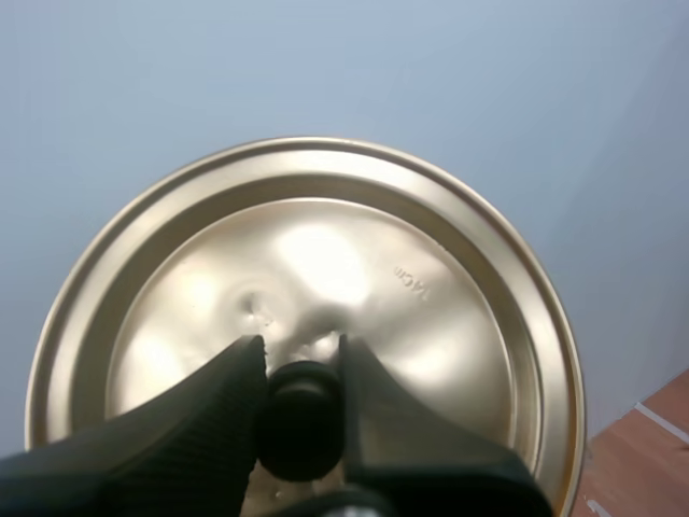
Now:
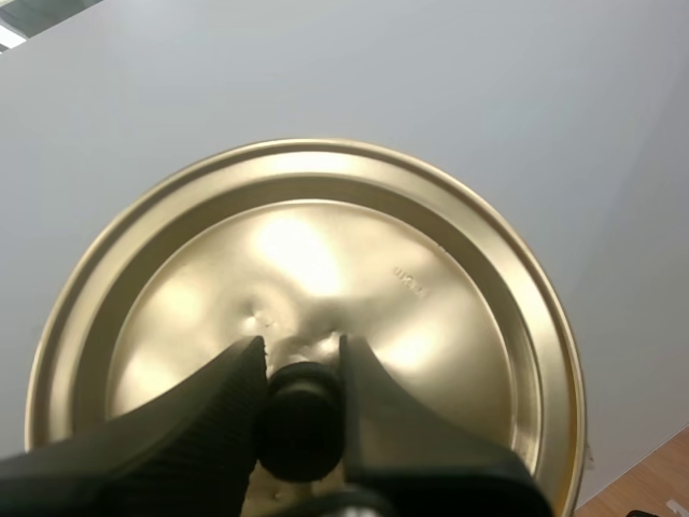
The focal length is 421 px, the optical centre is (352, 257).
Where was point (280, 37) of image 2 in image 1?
out of view
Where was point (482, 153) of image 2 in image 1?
[455, 115]
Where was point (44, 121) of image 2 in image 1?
out of view
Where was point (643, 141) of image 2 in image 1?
[620, 130]
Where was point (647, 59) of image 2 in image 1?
[638, 38]
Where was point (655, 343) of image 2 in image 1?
[600, 346]
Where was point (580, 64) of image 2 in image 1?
[572, 28]
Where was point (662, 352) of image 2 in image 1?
[605, 356]
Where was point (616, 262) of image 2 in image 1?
[576, 259]
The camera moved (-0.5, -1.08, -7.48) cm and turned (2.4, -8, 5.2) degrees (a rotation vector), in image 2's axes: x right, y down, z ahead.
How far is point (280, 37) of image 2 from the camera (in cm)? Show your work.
Match in image 1: out of view, so can't triangulate
Depth ≈ 35.2 cm
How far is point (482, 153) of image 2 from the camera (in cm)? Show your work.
Match in image 1: (455, 115)
Lens distortion: small
Corrected for the turn = (455, 115) rotated by (-2.4, 8, -5.2) degrees = (505, 117)
Shift in y = 117 - 153 = -36 px
Pixels from centre = 117 - 257 = -140 px
Depth = (focal length * move down - pixels from centre * move ahead) / shift = (421 * (-1.08) - (-140) * (-7.48)) / (-36) = (-454.68 - 1047.2) / (-36) = -1501.88 / (-36) = 41.7 cm
